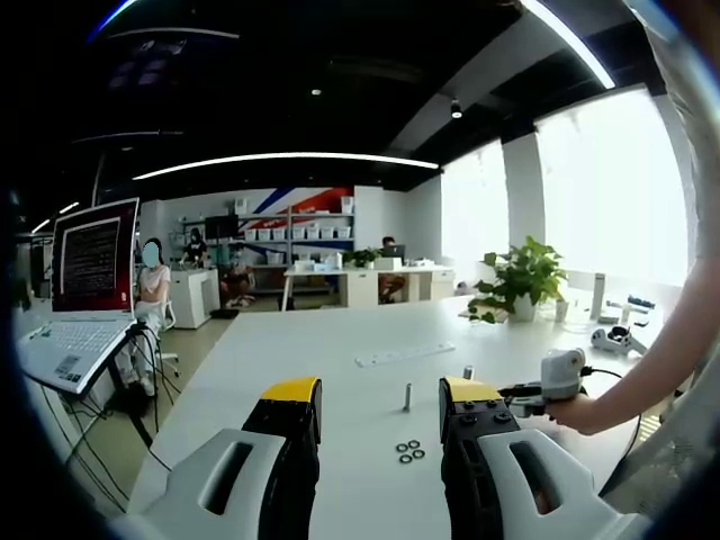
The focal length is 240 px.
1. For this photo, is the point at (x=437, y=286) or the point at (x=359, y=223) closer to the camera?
The point at (x=437, y=286)
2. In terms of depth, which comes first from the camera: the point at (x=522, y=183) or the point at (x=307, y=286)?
The point at (x=522, y=183)
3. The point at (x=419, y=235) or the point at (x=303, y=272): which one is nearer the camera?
The point at (x=303, y=272)
